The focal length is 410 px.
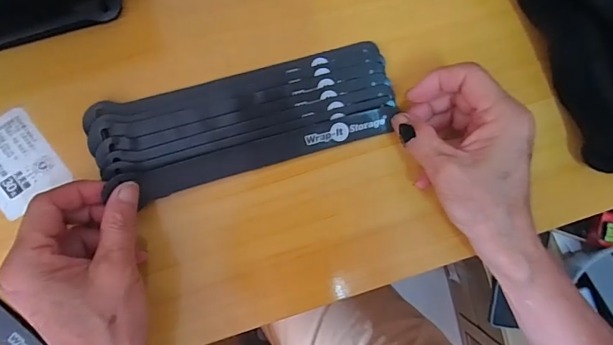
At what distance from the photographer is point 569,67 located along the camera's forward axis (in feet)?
0.95

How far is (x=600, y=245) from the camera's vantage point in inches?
24.71

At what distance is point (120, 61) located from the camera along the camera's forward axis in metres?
0.28

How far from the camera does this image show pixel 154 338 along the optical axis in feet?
0.91

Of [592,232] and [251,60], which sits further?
[592,232]

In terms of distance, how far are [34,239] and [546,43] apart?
34.7cm

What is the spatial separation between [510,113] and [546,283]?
0.11m

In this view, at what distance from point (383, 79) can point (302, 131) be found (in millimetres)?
68

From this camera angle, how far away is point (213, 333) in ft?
0.92

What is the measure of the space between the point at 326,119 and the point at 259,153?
0.167 ft

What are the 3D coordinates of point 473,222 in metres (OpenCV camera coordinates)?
(0.099, 0.030, 0.243)

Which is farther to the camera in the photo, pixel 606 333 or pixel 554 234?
pixel 554 234

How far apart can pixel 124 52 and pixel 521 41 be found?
283 mm

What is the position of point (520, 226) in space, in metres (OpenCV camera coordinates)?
(0.125, 0.032, 0.240)

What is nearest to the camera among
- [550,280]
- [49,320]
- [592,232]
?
[49,320]

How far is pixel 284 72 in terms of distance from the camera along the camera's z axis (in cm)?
28.1

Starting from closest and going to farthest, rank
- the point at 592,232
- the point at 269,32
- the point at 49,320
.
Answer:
the point at 49,320, the point at 269,32, the point at 592,232

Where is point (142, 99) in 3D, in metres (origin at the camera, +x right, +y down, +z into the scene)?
(-0.110, -0.049, 0.275)

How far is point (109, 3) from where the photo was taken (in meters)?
0.25

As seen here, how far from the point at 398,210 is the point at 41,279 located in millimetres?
221

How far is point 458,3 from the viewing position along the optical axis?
297 millimetres

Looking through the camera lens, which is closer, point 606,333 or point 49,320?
point 49,320

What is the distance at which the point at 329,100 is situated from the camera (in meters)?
0.28
